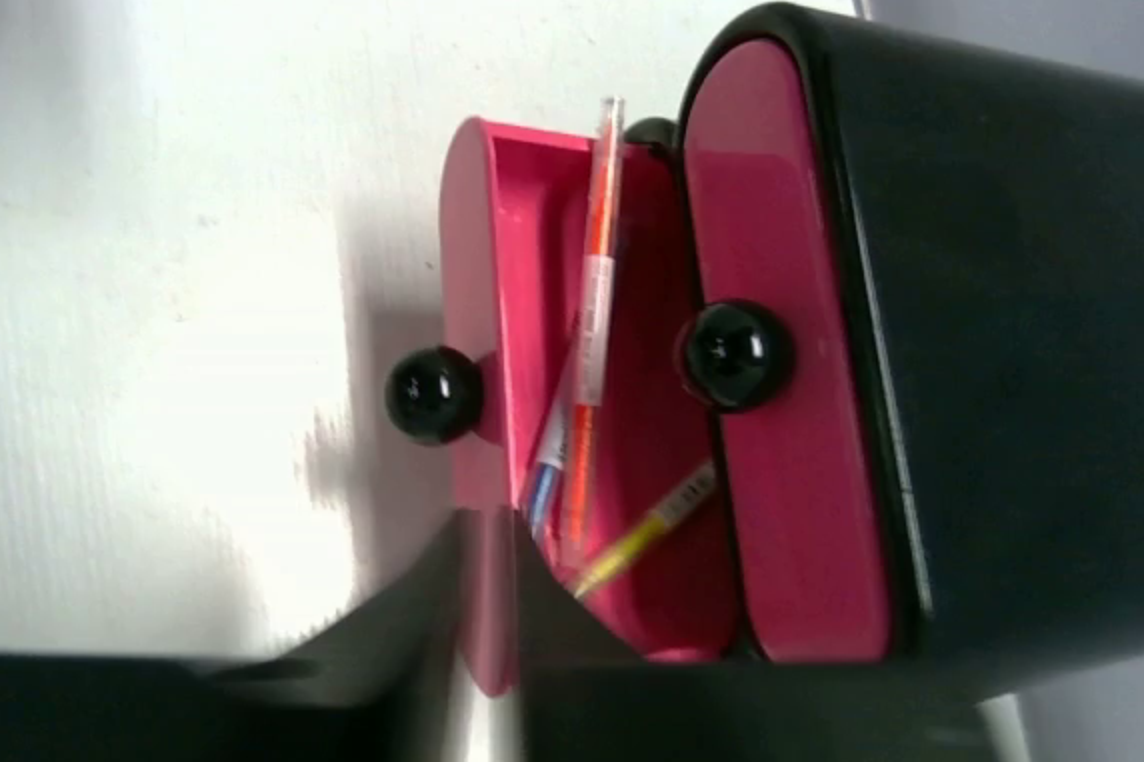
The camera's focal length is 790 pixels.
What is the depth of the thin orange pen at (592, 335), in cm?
25.9
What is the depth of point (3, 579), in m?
0.263
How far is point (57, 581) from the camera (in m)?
0.269
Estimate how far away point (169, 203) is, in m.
0.305
